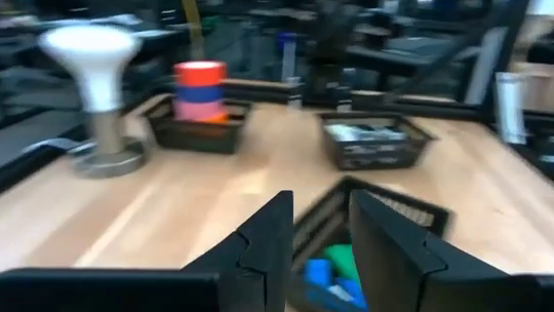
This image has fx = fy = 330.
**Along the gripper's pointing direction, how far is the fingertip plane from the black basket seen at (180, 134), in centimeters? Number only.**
37

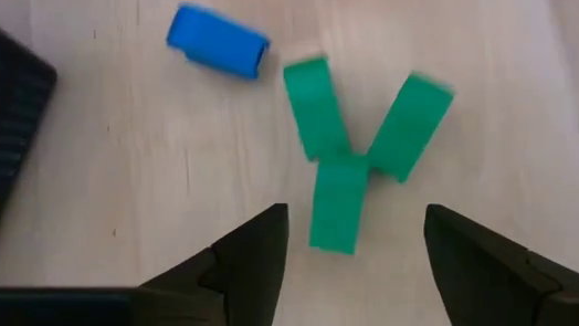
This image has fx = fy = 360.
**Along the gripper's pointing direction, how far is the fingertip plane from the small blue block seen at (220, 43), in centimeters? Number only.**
5

